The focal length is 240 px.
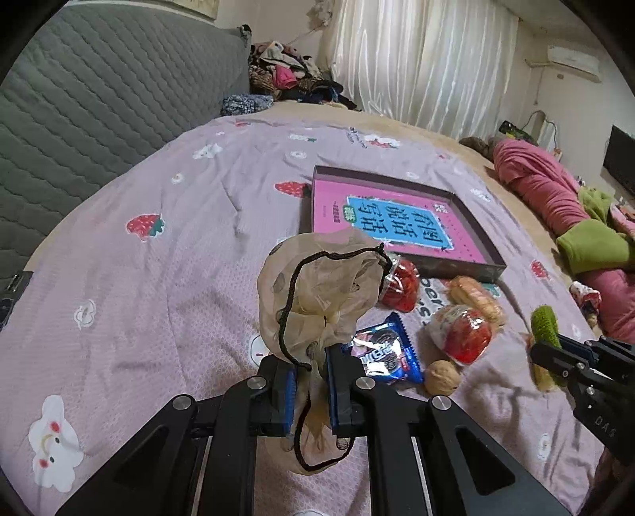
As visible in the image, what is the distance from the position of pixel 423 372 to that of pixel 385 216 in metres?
0.263

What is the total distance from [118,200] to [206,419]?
0.431 metres

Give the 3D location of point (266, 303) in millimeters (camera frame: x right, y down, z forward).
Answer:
(-20, 13, 101)

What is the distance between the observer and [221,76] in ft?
2.818

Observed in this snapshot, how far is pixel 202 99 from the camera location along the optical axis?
0.763 metres

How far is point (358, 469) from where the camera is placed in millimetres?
131

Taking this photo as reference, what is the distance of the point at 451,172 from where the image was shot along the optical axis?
63.2 centimetres

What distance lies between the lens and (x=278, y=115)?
3.124 feet

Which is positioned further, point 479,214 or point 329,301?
point 479,214

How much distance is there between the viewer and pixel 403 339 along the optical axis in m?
0.205

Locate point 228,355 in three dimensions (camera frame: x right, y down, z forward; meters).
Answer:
(-0.070, 0.068, 0.185)

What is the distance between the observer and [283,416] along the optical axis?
6.9 cm

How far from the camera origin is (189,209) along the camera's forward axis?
0.323 m

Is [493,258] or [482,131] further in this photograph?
[482,131]

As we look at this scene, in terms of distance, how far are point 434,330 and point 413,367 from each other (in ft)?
0.145

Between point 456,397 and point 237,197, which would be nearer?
point 456,397

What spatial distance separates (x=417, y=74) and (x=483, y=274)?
2651 millimetres

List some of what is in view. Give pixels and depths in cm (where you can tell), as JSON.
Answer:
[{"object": "gray padded headboard", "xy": [99, 91]}, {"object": "purple blanket", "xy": [167, 254], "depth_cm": 25.5}, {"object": "mesh pouch", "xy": [318, 294]}]
